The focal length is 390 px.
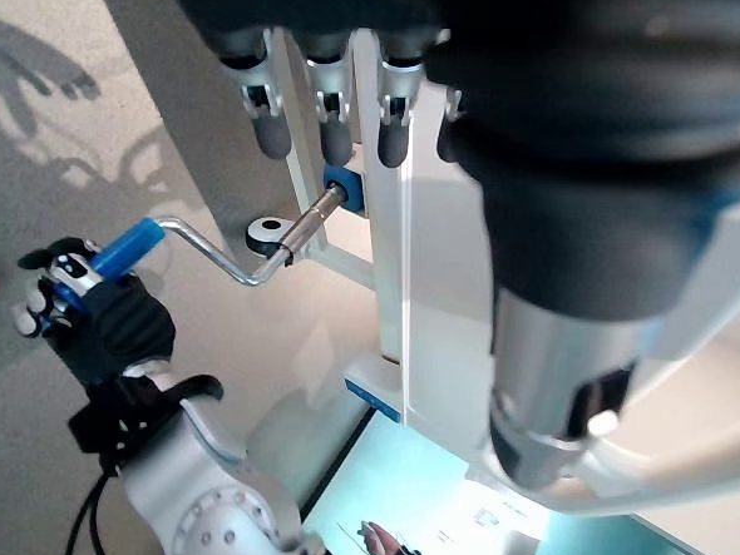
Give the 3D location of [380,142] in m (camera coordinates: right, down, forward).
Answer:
(0.005, -0.064, 0.187)

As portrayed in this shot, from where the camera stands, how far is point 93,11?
1.494ft

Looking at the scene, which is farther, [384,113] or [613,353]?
[384,113]

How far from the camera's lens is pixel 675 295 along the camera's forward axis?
64 millimetres

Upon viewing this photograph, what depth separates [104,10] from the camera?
0.46 m

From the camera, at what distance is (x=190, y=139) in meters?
0.60

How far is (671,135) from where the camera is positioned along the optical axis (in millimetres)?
48

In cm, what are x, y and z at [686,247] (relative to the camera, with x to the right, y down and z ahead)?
(4.7, -0.4, 5.8)

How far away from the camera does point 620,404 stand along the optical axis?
86 mm

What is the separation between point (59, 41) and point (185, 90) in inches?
5.80

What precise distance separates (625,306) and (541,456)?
0.06 metres

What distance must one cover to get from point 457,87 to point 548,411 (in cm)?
7.2

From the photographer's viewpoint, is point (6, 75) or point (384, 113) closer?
point (384, 113)

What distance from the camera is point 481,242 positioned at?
0.904 ft

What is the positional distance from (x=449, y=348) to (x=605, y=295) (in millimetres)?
318

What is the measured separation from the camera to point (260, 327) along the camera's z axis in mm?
876

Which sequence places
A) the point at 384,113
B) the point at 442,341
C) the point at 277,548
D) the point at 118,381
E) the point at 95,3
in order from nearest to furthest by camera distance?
the point at 384,113 → the point at 277,548 → the point at 118,381 → the point at 442,341 → the point at 95,3
